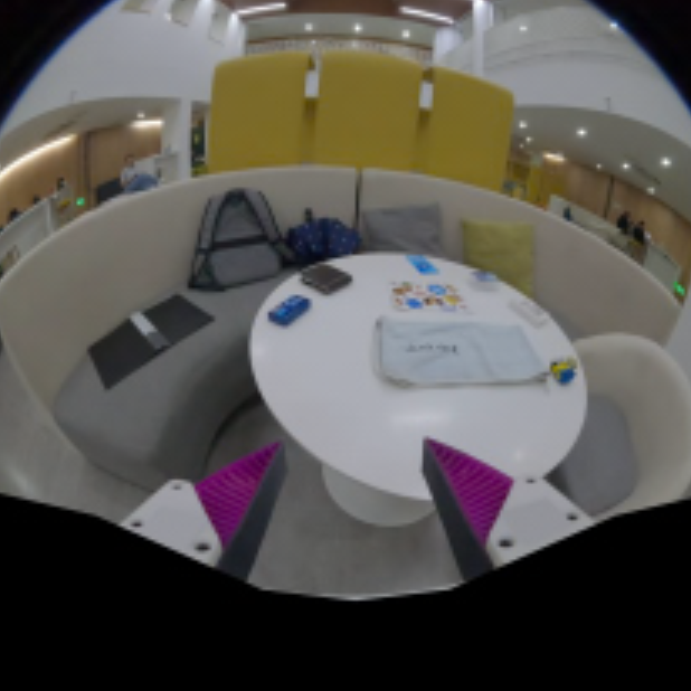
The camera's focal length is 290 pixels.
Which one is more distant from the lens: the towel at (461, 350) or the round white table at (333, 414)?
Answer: The towel
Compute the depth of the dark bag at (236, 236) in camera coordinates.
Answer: 120.6 centimeters
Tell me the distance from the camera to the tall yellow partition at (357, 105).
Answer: 117.2 centimeters
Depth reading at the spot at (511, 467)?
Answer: 38.3 centimeters
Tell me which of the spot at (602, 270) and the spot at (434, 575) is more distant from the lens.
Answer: The spot at (602, 270)
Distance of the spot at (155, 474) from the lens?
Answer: 64.8 centimeters
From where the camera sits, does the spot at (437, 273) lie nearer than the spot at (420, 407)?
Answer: No
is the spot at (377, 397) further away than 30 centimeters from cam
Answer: Yes
